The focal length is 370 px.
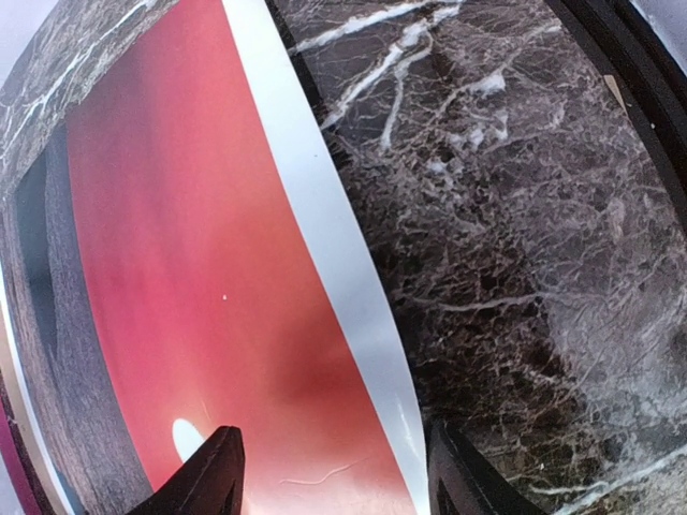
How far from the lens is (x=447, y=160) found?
0.339 ft

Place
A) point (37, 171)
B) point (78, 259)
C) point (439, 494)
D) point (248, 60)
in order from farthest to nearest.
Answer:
point (37, 171) > point (78, 259) > point (248, 60) > point (439, 494)

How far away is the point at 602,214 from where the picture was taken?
86 millimetres

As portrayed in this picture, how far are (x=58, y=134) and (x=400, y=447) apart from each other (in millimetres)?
268

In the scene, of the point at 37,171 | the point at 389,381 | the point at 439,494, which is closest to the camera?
the point at 439,494

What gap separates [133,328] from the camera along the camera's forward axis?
5.79 inches

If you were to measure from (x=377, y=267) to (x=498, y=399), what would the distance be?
0.178 ft

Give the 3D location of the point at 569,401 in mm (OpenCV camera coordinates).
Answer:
(69, 42, 87)

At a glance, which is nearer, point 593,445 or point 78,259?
point 593,445

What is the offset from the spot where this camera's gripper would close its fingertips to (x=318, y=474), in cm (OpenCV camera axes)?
(-0.6, 2.2, 1.8)

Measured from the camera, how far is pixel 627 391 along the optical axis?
0.080 metres

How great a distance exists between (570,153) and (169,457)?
0.636ft

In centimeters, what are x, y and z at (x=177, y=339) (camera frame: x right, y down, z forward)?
(-6.3, 3.2, 13.6)

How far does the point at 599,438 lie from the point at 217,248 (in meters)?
0.144

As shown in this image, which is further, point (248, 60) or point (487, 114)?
point (248, 60)

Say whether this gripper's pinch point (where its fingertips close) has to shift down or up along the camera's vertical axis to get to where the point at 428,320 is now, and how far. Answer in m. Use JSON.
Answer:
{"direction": "up", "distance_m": 0.034}

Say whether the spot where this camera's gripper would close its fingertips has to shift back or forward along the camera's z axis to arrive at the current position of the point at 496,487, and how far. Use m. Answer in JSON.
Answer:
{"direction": "back", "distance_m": 0.034}

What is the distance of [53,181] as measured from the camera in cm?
18.8

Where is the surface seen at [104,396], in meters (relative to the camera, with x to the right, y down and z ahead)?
(-0.119, 0.072, 0.156)

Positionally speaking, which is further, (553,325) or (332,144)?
(332,144)

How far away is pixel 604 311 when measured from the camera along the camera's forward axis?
0.084 metres

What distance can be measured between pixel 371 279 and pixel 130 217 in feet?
0.374

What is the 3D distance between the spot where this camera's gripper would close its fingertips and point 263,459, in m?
0.043

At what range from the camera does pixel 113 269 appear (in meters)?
0.154

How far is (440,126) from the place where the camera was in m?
0.104

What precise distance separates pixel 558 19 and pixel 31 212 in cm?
31.5

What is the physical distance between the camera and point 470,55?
100 mm
